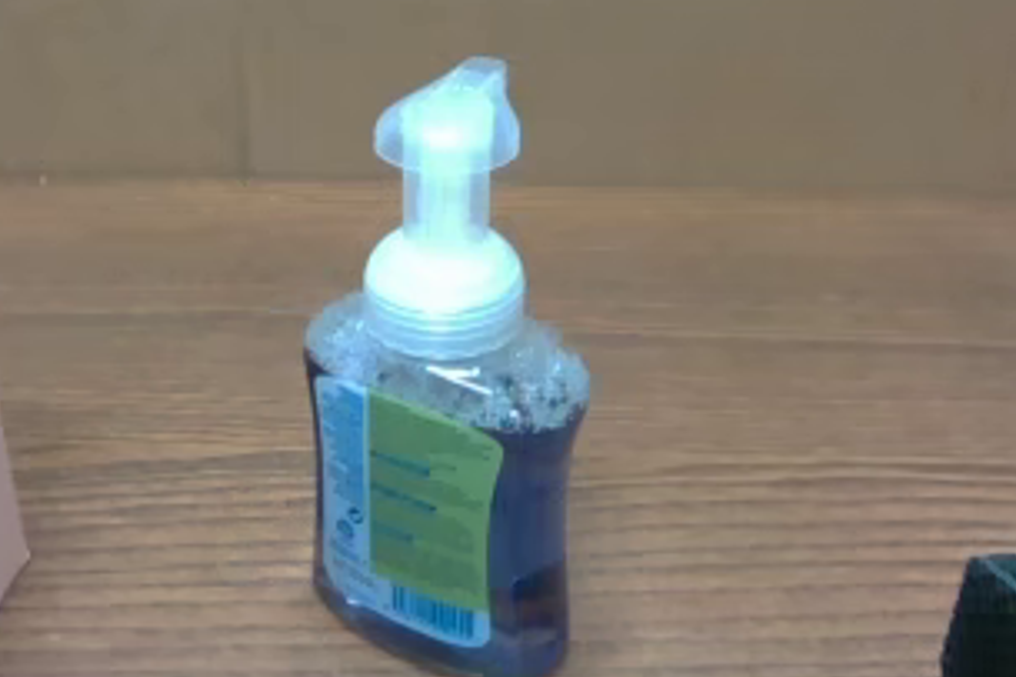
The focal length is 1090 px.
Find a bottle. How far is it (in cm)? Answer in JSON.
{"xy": [448, 381], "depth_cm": 27.6}
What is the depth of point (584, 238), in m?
0.570
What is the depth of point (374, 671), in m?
0.316
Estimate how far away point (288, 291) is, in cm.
52.0
